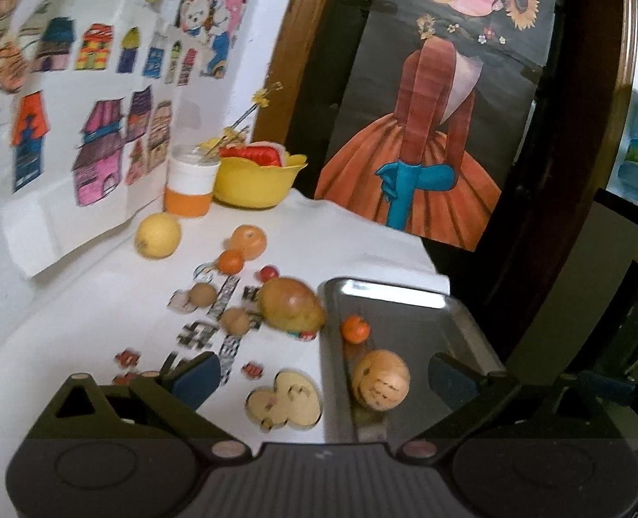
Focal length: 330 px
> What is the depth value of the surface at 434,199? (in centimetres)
98.6 centimetres
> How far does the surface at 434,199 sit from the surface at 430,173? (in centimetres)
8.7 centimetres
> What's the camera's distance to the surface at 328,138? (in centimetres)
90.7 centimetres
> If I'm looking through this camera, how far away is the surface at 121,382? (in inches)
8.1 inches
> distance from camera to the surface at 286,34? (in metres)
0.594 metres
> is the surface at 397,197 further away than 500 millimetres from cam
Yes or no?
yes
